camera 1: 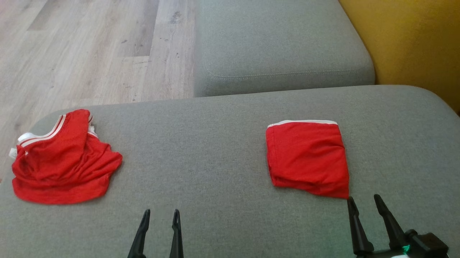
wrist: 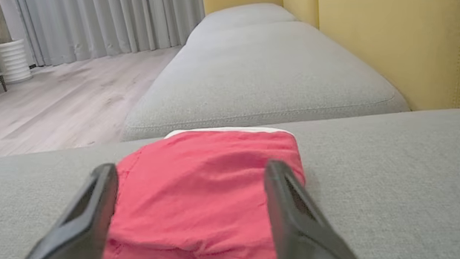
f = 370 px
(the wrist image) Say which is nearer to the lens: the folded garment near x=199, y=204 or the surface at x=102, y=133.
The folded garment near x=199, y=204 is the nearer one.
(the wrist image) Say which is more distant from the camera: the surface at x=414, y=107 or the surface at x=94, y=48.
The surface at x=94, y=48 is deeper.
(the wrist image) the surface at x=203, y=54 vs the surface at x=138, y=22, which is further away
The surface at x=138, y=22, by depth.
